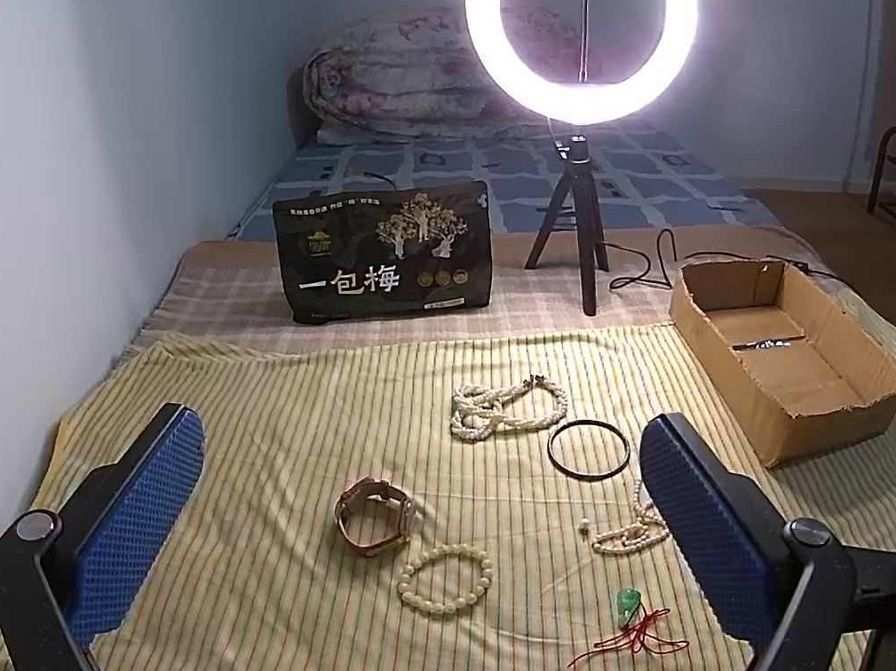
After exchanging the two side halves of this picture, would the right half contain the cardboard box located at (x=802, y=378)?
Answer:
no
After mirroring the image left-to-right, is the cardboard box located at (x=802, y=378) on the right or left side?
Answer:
left
